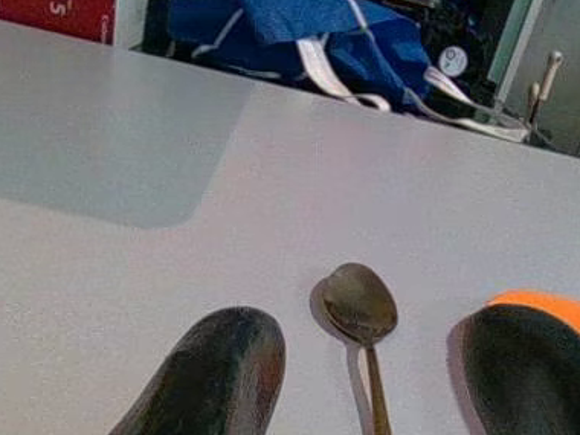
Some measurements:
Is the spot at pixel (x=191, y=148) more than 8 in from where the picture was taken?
Yes.
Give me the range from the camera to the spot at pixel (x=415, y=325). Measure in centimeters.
Around 33.1 cm.
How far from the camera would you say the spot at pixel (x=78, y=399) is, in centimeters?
Around 23.5 cm.
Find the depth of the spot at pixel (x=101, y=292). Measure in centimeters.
Around 30.1 cm.
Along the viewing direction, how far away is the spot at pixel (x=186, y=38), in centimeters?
Around 81.2 cm.
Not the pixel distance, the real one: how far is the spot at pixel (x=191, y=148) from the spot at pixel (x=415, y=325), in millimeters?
Around 248 mm.
